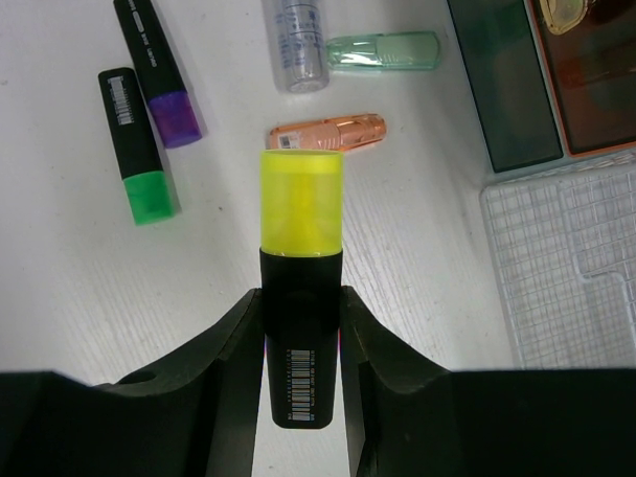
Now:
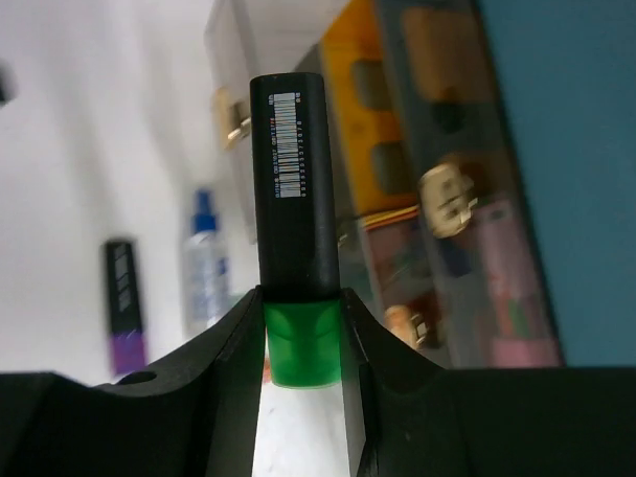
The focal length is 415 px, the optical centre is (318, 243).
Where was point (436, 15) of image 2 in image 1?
out of view
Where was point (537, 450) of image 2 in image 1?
on the gripper
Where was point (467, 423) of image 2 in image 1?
on the gripper
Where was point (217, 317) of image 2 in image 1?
[300, 50]
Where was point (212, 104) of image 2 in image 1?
out of view
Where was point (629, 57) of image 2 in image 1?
out of view
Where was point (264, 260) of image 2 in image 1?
moved
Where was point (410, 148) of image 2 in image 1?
out of view
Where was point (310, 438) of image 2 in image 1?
[431, 217]
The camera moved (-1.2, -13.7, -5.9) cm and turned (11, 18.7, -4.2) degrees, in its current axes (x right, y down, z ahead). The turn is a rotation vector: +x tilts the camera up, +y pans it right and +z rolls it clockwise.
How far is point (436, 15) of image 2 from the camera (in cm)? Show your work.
In image 1: out of view, so can't triangulate
Depth by eye ≈ 25.7 cm
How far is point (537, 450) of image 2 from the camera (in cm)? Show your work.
In image 1: it moves with the camera, so can't triangulate
Depth by eye ≈ 3.0 cm
